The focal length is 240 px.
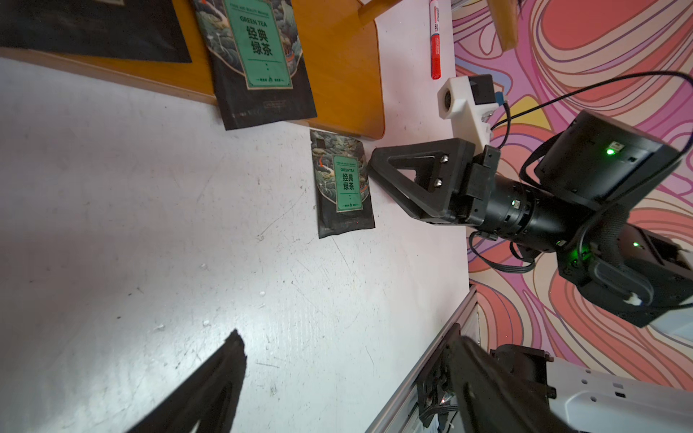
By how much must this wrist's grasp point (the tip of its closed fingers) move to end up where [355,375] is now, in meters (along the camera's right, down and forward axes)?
(0.007, 0.101, 0.144)

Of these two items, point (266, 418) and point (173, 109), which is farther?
point (266, 418)

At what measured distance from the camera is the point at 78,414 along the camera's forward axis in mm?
99

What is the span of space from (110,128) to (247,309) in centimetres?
11.4

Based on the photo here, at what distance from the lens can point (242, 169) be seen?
159mm

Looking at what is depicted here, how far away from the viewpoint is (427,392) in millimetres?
346

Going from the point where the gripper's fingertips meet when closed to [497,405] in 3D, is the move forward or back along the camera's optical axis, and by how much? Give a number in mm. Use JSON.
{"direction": "back", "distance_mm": 28}

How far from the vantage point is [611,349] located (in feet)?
1.67

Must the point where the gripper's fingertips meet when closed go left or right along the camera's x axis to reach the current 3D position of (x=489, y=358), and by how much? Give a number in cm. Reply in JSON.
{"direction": "right", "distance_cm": 4.6}

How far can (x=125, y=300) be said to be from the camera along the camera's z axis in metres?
0.11

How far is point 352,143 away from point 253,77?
117mm

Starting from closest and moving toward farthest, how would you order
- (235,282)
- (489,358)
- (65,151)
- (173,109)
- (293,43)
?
(489,358) < (65,151) < (173,109) < (235,282) < (293,43)

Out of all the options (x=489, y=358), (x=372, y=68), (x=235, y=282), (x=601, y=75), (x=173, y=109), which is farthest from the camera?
(x=601, y=75)

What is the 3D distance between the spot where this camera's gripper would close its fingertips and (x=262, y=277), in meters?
0.09

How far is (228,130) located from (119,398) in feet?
0.44

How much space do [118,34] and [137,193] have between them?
0.213ft

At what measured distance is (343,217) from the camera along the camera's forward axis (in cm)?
22.7

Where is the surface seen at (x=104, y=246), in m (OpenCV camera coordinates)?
(-0.108, 0.014, 0.107)

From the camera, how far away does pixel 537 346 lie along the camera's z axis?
0.59 metres

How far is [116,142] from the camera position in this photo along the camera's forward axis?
11.2cm

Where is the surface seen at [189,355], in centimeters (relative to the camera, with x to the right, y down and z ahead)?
(-8.6, 7.2, 13.1)

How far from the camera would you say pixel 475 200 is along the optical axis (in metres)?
0.20

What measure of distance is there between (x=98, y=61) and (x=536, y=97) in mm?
735

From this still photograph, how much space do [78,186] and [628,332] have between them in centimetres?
82.3

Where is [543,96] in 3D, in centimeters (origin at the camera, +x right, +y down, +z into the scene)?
(44.7, -25.1, 55.3)

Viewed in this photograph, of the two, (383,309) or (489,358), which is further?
(383,309)

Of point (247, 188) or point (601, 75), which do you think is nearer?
point (247, 188)
